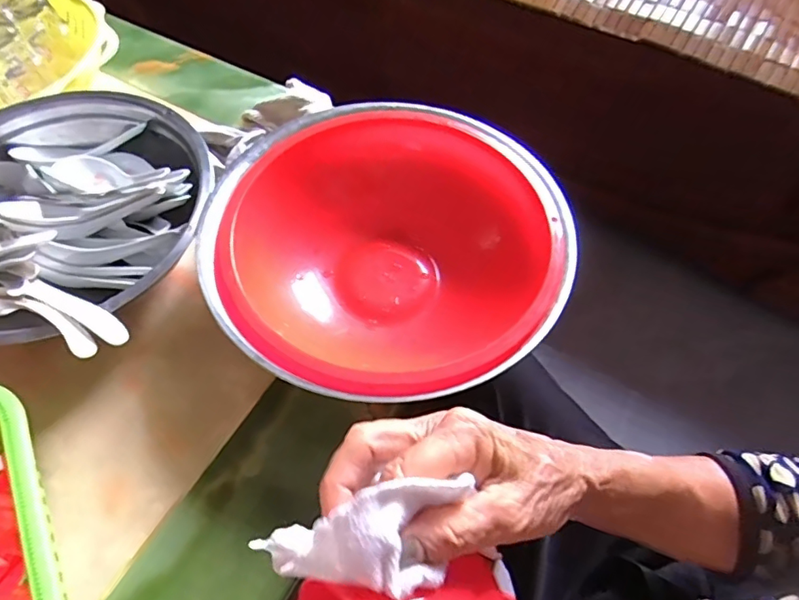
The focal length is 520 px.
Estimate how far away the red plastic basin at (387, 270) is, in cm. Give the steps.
Endpoints: (197, 251), (577, 251)
Actual size ≈ 31.1 cm
Apparent size = 577 - 197 = 380 px
Distance = focal length × actual size / apparent size = 520 × 31.1 / 380 = 42.6 cm
